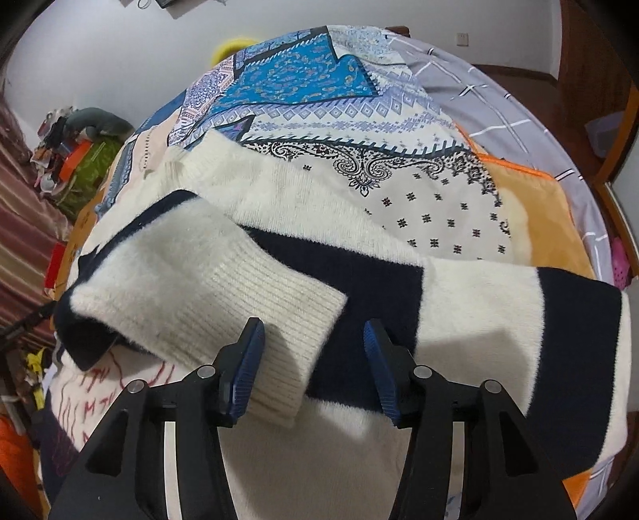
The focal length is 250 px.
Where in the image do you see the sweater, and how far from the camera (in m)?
[471,304], 0.125 m

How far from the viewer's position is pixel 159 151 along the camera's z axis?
17.41 inches

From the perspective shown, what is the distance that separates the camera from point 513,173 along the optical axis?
6.37 inches

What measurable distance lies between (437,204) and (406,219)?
29 millimetres

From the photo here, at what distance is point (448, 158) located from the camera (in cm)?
17.9

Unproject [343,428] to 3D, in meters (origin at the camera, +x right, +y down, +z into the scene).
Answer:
(0.017, 0.086, 0.110)

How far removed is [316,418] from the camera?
0.113 meters

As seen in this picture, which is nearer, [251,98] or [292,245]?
[292,245]

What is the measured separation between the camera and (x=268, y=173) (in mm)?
166

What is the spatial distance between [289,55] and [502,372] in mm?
552

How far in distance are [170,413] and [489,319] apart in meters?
0.163

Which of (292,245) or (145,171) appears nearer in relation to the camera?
(292,245)

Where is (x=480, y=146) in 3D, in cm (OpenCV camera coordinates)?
(19.3, -13.7, 21.0)

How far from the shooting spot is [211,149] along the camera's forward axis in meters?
0.176

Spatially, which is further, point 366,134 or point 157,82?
point 157,82

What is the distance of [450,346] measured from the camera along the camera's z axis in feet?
0.392

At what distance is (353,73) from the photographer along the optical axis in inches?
10.32

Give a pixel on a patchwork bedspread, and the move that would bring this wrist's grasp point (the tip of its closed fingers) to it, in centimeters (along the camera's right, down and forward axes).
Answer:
[304, 76], offset (-1.4, -34.6, 18.7)

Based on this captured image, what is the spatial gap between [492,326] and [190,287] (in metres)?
0.173
